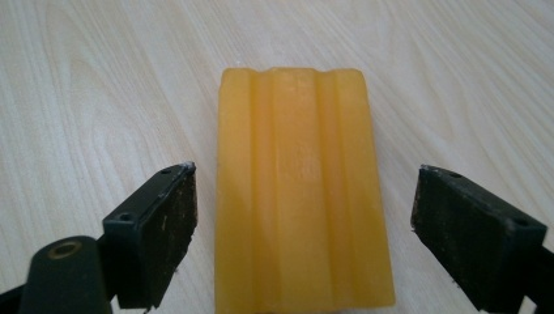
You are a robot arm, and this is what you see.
delta depth the point at (345,270) vs the point at (137,291)?
1) 1.1cm 2) 10.7cm 3) 5.0cm 4) 2.3cm
3
delta depth the point at (532,105) vs the block at (303,190)?
1) 9.1cm 2) 4.9cm
2
delta depth the point at (127,60) vs the point at (352,79)?
1) 1.7cm 2) 2.7cm
2
delta depth the point at (420,295) vs the point at (231,284)?
1) 1.8cm 2) 8.2cm 3) 4.9cm 4) 2.9cm
4
Work out how far the point at (137,291) is from the block at (303,190).
1) 7.4cm 2) 2.1cm 3) 3.9cm 4) 1.1cm
1
